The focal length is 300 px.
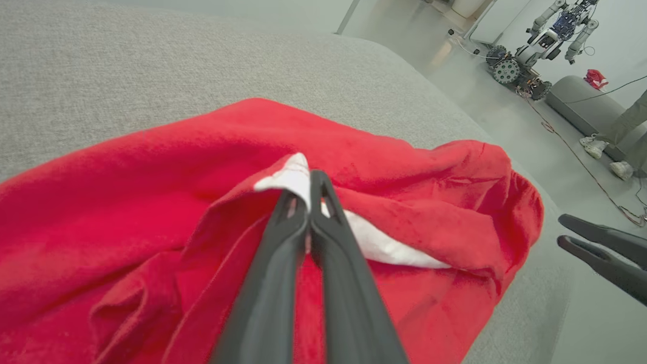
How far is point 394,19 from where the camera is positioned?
256.9cm

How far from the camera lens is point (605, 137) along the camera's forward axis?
2363 millimetres

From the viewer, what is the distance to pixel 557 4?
2413 mm

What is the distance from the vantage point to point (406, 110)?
39.2 centimetres

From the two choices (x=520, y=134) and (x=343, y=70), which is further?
(x=520, y=134)

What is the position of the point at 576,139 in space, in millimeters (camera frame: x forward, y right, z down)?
(2518, 2074, -347)

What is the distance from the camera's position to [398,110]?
379mm

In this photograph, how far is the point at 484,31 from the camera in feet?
9.901

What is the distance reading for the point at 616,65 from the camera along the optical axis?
2.562 meters

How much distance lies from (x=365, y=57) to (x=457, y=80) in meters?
2.062

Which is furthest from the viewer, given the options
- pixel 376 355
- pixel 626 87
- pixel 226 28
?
pixel 626 87

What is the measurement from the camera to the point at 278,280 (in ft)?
0.221

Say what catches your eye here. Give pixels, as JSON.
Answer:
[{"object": "garment", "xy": [92, 210]}]

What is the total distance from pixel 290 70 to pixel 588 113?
3175mm

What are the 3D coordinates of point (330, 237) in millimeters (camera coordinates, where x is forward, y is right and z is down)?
(79, 2, 15)

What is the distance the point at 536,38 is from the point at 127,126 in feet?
10.688

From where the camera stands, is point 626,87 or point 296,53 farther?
point 626,87

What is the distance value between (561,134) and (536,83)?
1.650 ft
